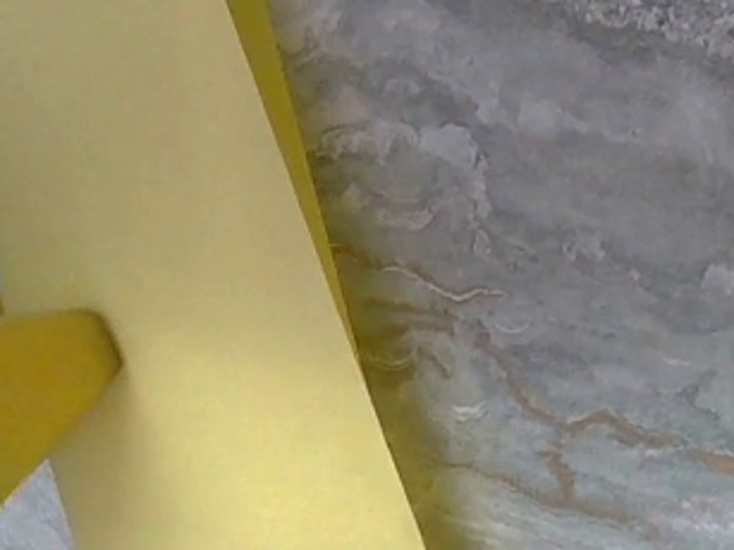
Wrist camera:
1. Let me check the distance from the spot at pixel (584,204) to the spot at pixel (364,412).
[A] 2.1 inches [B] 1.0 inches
[A] 2.1 inches
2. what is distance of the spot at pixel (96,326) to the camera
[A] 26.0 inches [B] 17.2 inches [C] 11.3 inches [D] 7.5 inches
[D] 7.5 inches
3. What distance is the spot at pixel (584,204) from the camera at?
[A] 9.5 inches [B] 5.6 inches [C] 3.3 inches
[B] 5.6 inches
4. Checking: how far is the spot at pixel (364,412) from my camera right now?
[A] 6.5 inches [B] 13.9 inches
[A] 6.5 inches
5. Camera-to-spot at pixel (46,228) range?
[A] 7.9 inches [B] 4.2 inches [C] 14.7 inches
[A] 7.9 inches
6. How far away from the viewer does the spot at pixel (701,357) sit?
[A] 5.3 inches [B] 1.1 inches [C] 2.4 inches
[A] 5.3 inches
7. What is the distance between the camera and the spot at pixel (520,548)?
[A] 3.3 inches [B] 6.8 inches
[B] 6.8 inches
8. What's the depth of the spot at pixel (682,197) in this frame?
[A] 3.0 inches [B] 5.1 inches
[B] 5.1 inches
